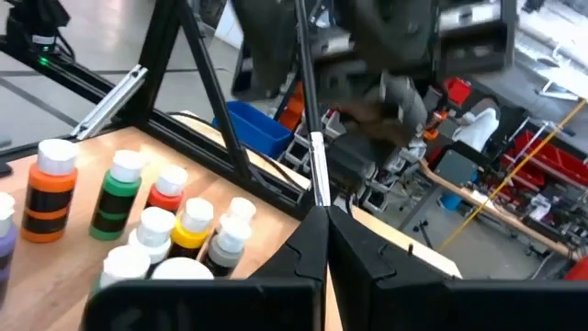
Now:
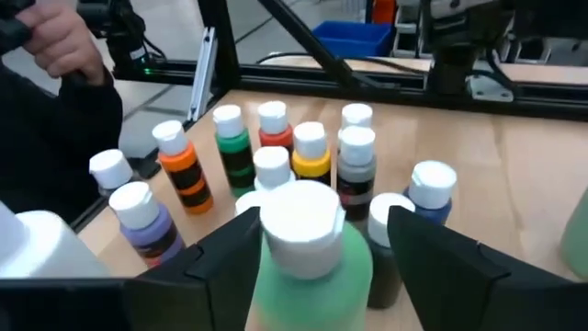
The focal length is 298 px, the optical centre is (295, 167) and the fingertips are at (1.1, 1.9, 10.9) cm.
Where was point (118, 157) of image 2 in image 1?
out of view
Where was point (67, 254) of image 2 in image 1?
out of view
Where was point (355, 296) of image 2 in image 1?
out of view
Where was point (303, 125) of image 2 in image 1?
[196, 200]
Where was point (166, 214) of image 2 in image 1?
[13, 237]
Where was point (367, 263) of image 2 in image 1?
out of view
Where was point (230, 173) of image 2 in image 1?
[99, 212]
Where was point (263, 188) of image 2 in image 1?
[138, 246]
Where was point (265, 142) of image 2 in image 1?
[153, 198]
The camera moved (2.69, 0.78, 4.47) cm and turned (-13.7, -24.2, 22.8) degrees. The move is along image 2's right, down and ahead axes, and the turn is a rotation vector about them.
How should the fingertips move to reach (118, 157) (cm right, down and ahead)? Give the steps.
Match in image 1: out of view, so can't triangulate
Estimated depth ≈ 23.8 cm
Right of the camera ≈ -14.3 cm
Down from the camera ≈ -0.8 cm
Offset = (right, down, depth) − fingertips = (-14.3, -0.8, 23.8) − (1.1, 1.9, 10.9) = (-15.4, -2.7, 12.9) cm
Is that point where the fingertips would close? no
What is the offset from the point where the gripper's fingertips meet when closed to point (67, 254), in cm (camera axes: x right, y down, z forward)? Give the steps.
Match in image 1: out of view, so can't triangulate
Estimated depth ≈ 13.5 cm
Right of the camera = (x − centre x) × depth ÷ focal length = (67 − 295) × 13.5 ÷ 298 = -10.3 cm
Down from the camera = (y − centre y) × depth ÷ focal length = (254 − 167) × 13.5 ÷ 298 = 3.9 cm
Offset = (right, down, depth) − fingertips = (-10.3, 3.9, 13.5) − (1.1, 1.9, 10.9) = (-11.4, 2.0, 2.6) cm
Is that point where the fingertips would close? no
